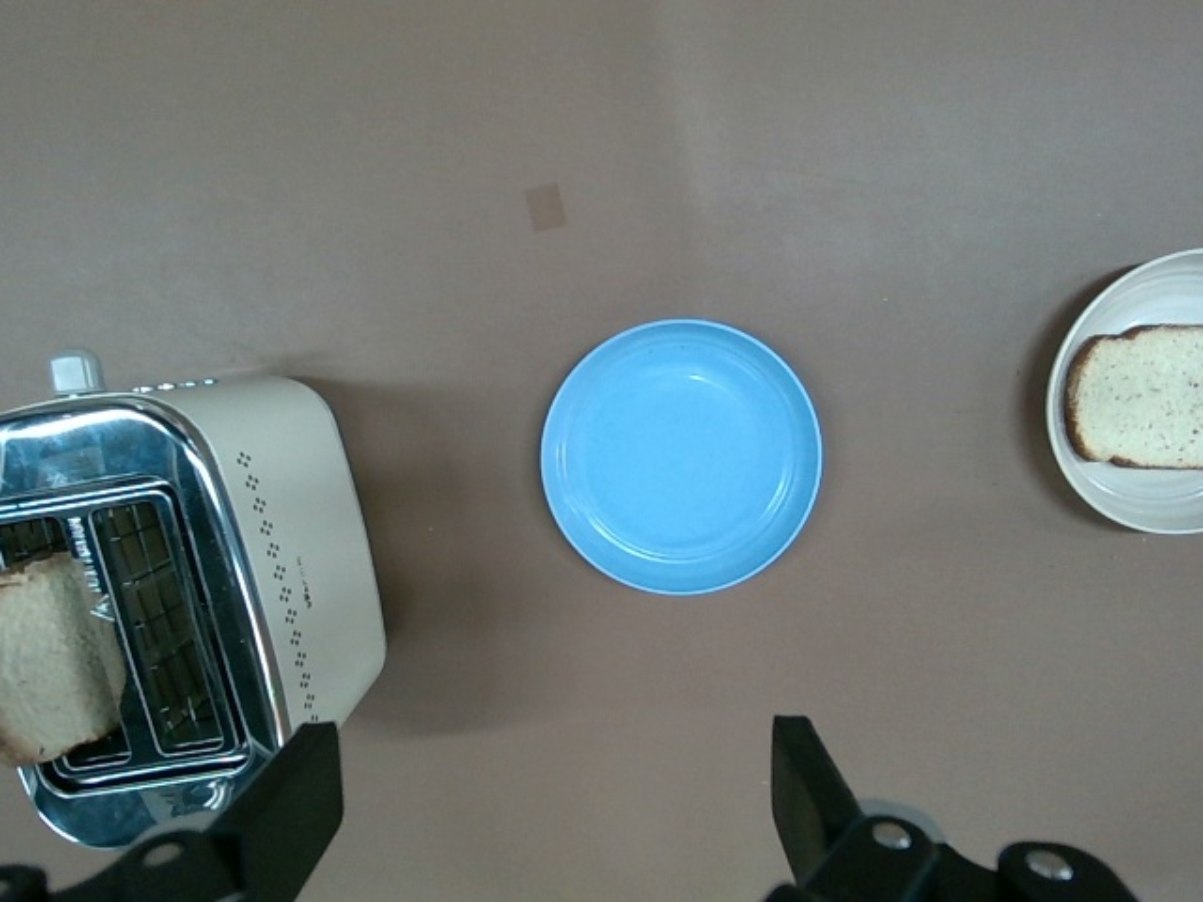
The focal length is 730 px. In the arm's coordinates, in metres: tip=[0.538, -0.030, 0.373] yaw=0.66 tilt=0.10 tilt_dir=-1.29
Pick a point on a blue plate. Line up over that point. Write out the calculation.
Blue plate: pixel (683, 442)
Where the gripper would land: (612, 450)
Error right in the picture: about 0.051 m
Error up in the picture: about 0.005 m
Picture right, in the arm's axes = (cos(yaw), sin(yaw)) = (cos(0.66), sin(0.66)) = (0.790, 0.613)
Picture up, in the arm's axes = (-sin(yaw), cos(yaw)) = (-0.613, 0.790)
Move = error right * picture right + error up * picture up = 0.051 * (0.790, 0.613) + 0.005 * (-0.613, 0.790) = (0.037, 0.035) m
Goal = tip + move = (0.538, -0.030) + (0.037, 0.035) = (0.575, 0.005) m
Distance to move = sqrt(0.037^2 + 0.035^2) = 0.051 m
Lined up already (within 0.02 m)? 0.051 >= 0.02, so no
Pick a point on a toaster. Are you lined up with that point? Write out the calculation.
Toaster: pixel (202, 498)
Where the gripper would land: (612, 450)
Error right in the picture: about -0.203 m
Error up in the picture: about 0.009 m (measured parallel to the ground, though from here the point appears below the landing spot)
Picture right, in the arm's axes = (cos(yaw), sin(yaw)) = (cos(0.66), sin(0.66)) = (0.790, 0.613)
Picture up, in the arm's axes = (-sin(yaw), cos(yaw)) = (-0.613, 0.790)
Move = error right * picture right + error up * picture up = -0.203 * (0.790, 0.613) + 0.009 * (-0.613, 0.790) = (-0.166, -0.117) m
Goal = tip + move = (0.538, -0.030) + (-0.166, -0.117) = (0.372, -0.147) m
Distance to move = sqrt((-0.166)^2 + (-0.117)^2) = 0.203 m
Lined up (within 0.02 m)? 0.203 >= 0.02, so no
